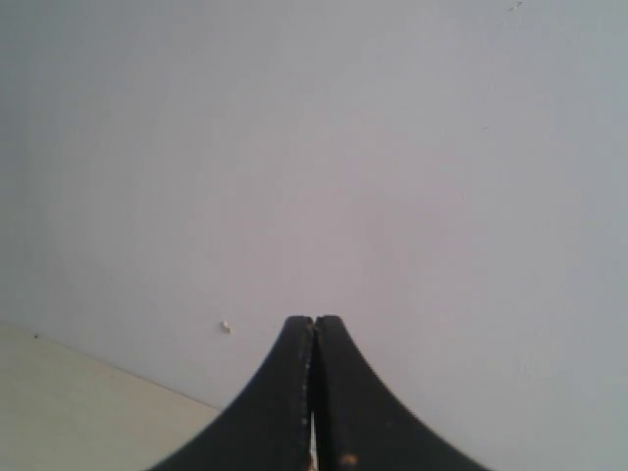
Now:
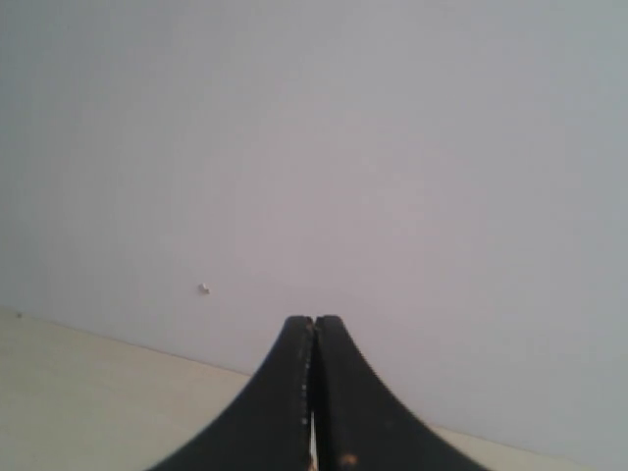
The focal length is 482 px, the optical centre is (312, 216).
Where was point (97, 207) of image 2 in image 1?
[128, 234]
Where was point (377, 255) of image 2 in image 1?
[413, 313]
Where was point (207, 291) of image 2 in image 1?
[228, 330]
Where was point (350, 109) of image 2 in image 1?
[398, 155]
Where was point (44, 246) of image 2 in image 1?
[70, 269]
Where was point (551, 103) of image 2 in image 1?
[620, 166]
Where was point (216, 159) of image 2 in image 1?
[253, 195]
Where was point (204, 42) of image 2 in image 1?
[255, 78]
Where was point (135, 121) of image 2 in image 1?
[177, 151]
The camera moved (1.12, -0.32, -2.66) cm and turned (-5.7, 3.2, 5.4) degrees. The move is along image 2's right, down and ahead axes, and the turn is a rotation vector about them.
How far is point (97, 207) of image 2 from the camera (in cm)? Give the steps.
Same point in image 1: (128, 234)
Lens distortion: small
Corrected for the turn = (128, 234) rotated by (5.7, -3.2, -5.4) degrees = (97, 205)
Shift in y = 205 - 207 = -2 px, too small to triangulate
Depth by eye ~ 69.8 cm
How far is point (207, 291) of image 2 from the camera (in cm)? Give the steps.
Same point in image 1: (228, 330)
Lens distortion: small
Corrected for the turn = (228, 330) rotated by (5.7, -3.2, -5.4) degrees = (211, 290)
Shift in x = 211 - 207 = 4 px, too small to triangulate
Depth by eye ~ 67.2 cm
